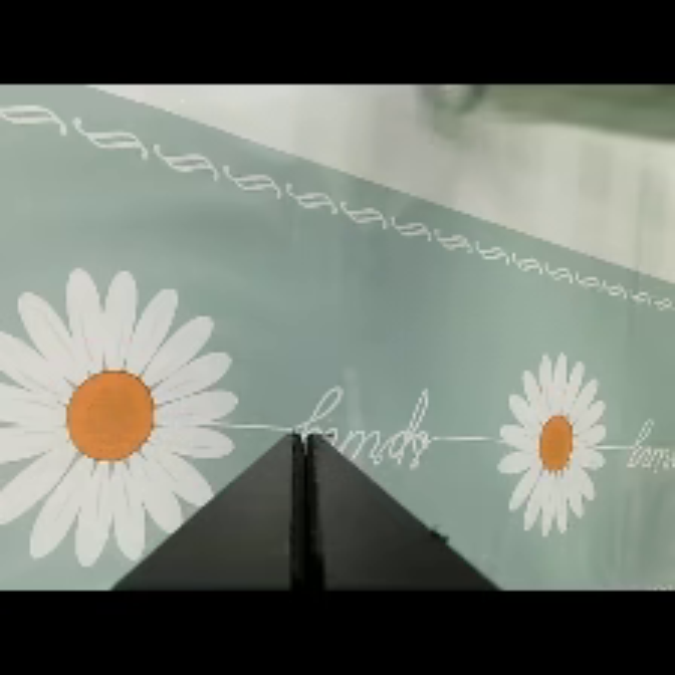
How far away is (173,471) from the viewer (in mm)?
313

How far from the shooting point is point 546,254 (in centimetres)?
47.1

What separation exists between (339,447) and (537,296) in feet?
0.60

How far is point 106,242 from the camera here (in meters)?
0.29

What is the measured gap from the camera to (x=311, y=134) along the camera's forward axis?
0.35 meters

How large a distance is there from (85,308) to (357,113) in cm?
17.5

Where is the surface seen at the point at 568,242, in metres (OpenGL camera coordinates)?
(0.169, 0.071, -0.483)

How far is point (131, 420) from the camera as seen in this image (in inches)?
11.88

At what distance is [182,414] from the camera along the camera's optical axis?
1.035 feet

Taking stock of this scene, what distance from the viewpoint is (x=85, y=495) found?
0.29 m

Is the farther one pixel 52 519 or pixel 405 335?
pixel 405 335

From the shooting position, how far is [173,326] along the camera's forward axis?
0.31 m

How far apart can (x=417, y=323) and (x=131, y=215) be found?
17.2 cm

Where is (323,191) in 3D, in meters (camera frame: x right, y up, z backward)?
(0.005, 0.079, -0.361)

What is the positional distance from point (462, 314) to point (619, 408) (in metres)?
0.18

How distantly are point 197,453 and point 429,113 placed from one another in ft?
0.75

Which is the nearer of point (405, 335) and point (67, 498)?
point (67, 498)

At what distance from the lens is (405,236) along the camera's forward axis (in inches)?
15.54

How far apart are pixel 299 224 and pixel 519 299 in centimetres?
17.3

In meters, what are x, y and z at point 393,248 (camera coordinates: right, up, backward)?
(0.042, 0.054, -0.390)

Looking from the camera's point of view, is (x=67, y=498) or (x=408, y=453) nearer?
(x=67, y=498)
